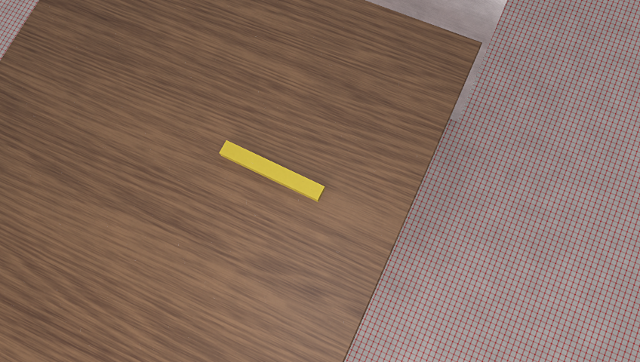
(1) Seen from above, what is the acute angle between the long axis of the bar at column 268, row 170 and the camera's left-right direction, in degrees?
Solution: 27
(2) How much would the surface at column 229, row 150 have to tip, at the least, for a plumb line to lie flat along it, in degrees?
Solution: 90
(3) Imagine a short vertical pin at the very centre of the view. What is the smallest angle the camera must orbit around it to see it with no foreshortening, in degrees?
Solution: 73
